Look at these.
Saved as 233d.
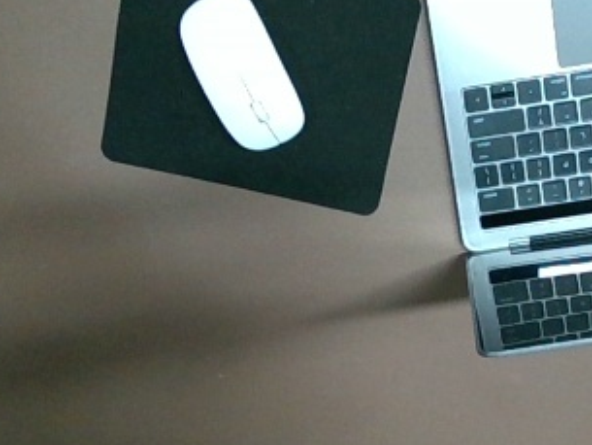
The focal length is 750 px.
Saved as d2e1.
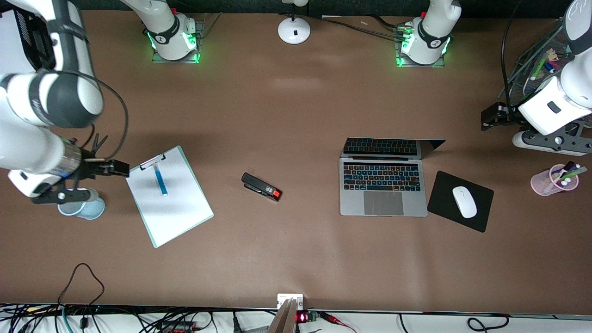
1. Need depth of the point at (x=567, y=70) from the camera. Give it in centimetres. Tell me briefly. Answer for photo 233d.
The point at (x=567, y=70) is at a depth of 49.9 cm.
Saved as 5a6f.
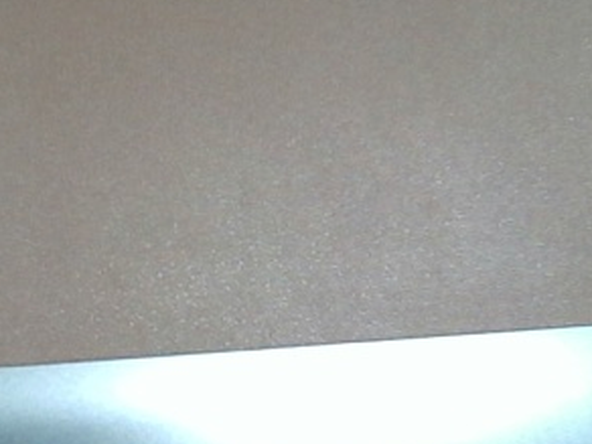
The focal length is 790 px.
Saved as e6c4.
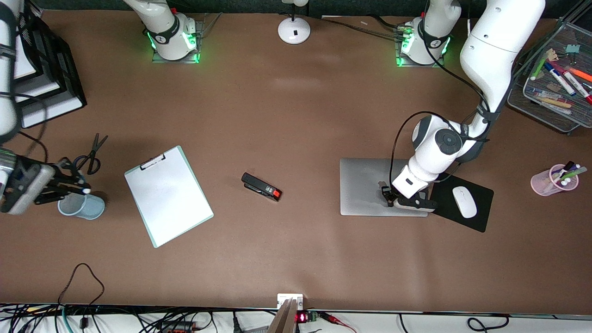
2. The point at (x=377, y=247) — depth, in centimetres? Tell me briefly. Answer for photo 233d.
From the lens, the point at (x=377, y=247) is about 55.8 cm away.
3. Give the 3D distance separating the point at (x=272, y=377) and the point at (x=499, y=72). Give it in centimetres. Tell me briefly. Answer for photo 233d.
The point at (x=272, y=377) and the point at (x=499, y=72) are 28.9 cm apart.
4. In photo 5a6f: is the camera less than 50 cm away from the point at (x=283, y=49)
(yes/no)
Yes.
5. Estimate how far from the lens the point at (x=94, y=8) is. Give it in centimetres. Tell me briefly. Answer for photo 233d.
The depth of the point at (x=94, y=8) is 55.0 cm.
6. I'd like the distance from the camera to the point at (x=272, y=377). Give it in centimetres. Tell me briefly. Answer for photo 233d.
The distance from the camera to the point at (x=272, y=377) is 59.8 cm.
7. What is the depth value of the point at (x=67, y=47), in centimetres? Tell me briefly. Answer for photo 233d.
The camera sees the point at (x=67, y=47) at a depth of 56.0 cm.
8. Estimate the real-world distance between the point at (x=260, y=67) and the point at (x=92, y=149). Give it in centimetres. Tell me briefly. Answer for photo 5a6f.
distance from the point at (x=260, y=67) to the point at (x=92, y=149) is roughly 4.7 cm
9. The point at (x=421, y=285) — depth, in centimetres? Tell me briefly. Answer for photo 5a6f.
The camera sees the point at (x=421, y=285) at a depth of 20.1 cm.
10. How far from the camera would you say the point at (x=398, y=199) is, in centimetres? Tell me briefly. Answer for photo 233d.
Relative to the camera, the point at (x=398, y=199) sits at a depth of 54.7 cm.
